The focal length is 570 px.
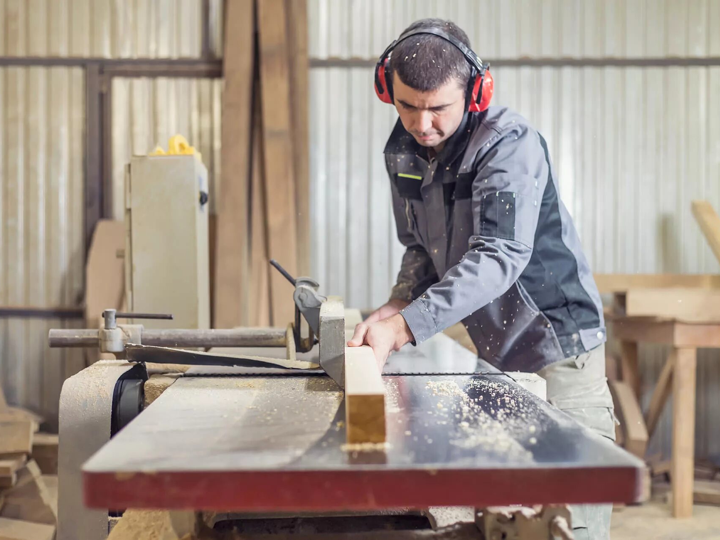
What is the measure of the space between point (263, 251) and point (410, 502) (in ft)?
9.19

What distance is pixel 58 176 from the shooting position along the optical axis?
3730mm

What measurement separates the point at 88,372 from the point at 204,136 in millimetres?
2631

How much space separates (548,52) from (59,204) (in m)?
3.33

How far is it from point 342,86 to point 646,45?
77.8 inches

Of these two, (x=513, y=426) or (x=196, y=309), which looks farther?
(x=196, y=309)

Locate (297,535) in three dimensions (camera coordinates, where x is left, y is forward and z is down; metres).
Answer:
(0.12, 1.05, 0.49)

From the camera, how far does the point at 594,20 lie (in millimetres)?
3724

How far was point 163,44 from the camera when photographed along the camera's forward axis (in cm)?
370

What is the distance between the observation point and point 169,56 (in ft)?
12.1

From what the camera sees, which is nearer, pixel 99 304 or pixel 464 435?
pixel 464 435

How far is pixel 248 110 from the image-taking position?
3.43 m

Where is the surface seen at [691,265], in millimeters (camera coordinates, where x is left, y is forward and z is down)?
(-2142, 3747, -29)

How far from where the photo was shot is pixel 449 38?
1427 millimetres

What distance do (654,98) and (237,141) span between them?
267cm

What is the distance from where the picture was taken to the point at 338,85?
3.70 meters

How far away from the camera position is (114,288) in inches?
137

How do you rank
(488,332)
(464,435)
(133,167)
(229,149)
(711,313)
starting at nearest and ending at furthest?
(464,435), (488,332), (133,167), (711,313), (229,149)

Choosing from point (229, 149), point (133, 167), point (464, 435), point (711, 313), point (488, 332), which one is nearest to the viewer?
point (464, 435)

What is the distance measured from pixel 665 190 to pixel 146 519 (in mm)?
3692

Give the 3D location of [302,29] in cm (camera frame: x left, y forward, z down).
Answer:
(36, 359, -151)

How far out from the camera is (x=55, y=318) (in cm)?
375

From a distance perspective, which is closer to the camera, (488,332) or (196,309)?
(488,332)
